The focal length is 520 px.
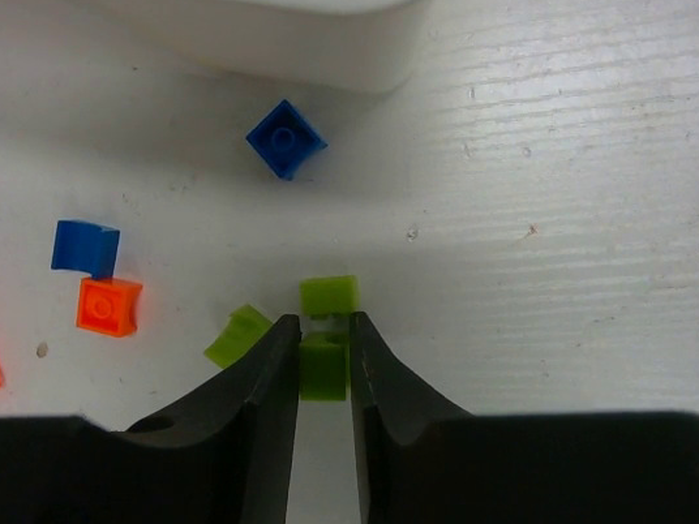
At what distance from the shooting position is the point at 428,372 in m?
0.15

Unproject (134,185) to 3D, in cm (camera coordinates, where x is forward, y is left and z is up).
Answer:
(16.0, 6.7, 2.4)

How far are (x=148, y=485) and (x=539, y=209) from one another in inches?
4.95

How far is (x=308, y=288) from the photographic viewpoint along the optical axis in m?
0.15

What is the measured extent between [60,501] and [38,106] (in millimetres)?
168

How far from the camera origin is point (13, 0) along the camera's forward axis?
157mm

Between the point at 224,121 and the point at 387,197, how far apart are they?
54 millimetres

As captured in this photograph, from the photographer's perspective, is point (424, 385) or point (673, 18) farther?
point (673, 18)

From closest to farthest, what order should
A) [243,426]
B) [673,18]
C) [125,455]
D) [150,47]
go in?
[125,455]
[243,426]
[673,18]
[150,47]

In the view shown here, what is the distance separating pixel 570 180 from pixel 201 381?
125mm

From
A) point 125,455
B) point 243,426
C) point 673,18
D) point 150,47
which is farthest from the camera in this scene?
point 150,47

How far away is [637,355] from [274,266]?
10.6 centimetres

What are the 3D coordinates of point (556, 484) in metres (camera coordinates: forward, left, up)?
(0.032, -0.013, -0.014)

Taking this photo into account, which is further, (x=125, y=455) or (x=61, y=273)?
(x=61, y=273)

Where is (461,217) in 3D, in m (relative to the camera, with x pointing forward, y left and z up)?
(0.146, -0.031, 0.013)

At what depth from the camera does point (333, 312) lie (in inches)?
5.88

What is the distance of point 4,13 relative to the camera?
16.0 cm

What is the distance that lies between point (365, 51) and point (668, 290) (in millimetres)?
105

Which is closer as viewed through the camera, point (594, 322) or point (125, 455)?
point (125, 455)

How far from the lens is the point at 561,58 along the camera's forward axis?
137 mm

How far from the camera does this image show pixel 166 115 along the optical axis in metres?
0.16

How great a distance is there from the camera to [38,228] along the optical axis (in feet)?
0.55

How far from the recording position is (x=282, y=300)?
156mm
